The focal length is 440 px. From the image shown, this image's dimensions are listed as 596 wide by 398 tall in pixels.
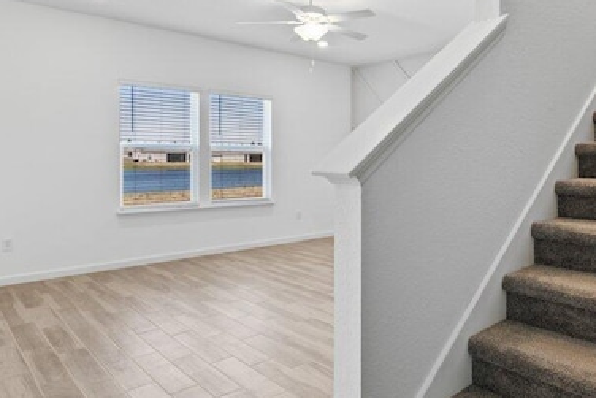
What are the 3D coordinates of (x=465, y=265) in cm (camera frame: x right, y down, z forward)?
(60, 24, 151)

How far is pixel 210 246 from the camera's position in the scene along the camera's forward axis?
20.0 feet

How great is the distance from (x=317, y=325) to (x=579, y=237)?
2.14m

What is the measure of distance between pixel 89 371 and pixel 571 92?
3036 mm

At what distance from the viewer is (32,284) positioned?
4.96 m

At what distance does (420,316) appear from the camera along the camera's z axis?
1398mm

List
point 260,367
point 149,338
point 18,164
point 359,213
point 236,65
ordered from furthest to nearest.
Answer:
point 236,65
point 18,164
point 149,338
point 260,367
point 359,213

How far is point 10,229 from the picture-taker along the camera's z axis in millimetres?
4946

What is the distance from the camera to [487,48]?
1.53 metres

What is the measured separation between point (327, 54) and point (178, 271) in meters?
3.61

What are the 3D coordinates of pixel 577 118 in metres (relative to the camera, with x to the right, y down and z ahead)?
(1.40, -0.40, 1.99)

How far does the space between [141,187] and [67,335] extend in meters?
2.54

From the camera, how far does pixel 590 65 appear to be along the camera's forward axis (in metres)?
2.06

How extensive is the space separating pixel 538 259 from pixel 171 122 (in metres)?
4.93

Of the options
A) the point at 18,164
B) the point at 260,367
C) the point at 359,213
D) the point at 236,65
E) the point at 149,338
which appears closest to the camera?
the point at 359,213

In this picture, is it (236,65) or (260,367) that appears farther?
(236,65)

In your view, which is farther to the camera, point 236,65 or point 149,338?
point 236,65

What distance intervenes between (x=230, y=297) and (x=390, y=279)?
3055mm

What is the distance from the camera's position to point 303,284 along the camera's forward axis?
177 inches

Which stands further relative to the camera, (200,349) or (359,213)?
(200,349)

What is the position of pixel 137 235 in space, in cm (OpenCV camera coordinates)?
(-178, 40, 561)

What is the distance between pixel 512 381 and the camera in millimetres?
1401

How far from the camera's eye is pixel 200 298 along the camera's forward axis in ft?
13.8
